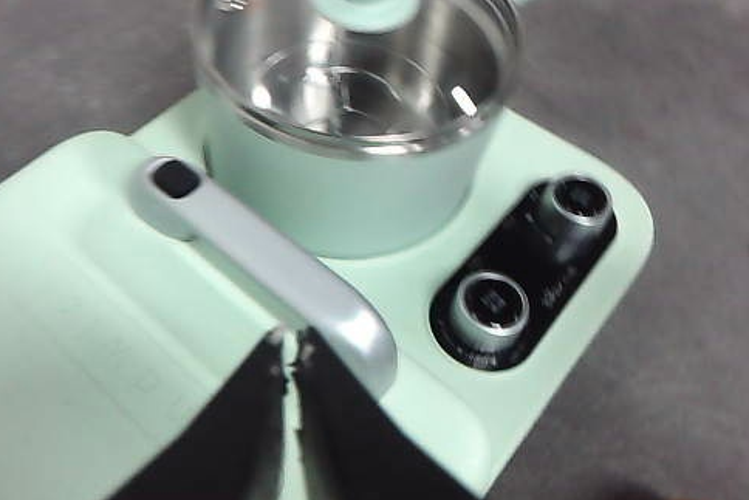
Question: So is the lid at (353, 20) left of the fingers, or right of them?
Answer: right

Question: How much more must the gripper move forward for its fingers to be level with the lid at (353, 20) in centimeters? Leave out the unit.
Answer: 21.5

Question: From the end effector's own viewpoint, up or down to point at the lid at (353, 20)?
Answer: up

